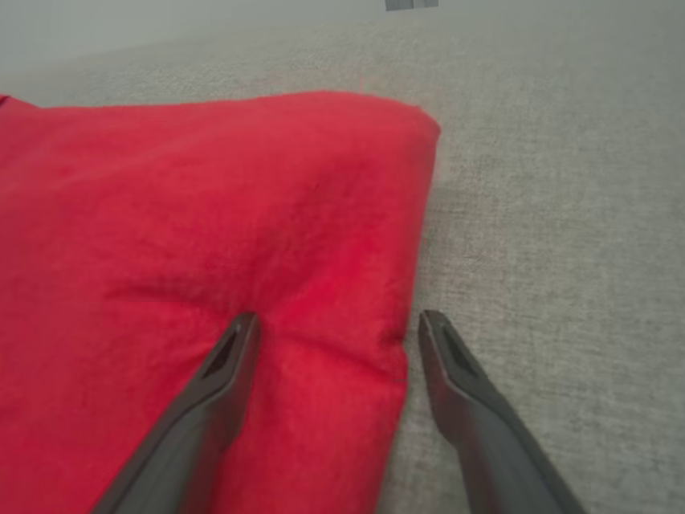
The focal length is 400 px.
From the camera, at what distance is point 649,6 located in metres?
0.223

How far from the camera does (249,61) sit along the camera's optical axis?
0.273 m

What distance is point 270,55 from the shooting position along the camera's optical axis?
0.275 m

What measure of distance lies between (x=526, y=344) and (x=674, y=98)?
0.414ft

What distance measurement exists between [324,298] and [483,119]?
109 mm

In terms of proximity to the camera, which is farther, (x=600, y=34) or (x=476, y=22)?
(x=476, y=22)

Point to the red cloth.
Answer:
(101,249)

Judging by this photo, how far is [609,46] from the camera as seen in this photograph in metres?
0.192

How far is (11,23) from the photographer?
82.8 centimetres

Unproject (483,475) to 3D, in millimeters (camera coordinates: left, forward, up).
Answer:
(-24, 64, -37)

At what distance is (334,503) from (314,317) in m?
0.043

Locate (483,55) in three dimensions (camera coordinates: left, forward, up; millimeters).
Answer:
(-71, 209, 102)

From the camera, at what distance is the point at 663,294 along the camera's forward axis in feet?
0.330

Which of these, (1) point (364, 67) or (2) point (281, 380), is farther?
(1) point (364, 67)

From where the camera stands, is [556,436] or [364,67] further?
[364,67]

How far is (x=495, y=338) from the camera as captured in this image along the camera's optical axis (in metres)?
0.102

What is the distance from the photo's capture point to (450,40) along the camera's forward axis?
9.08 inches

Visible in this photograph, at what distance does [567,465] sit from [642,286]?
52 millimetres
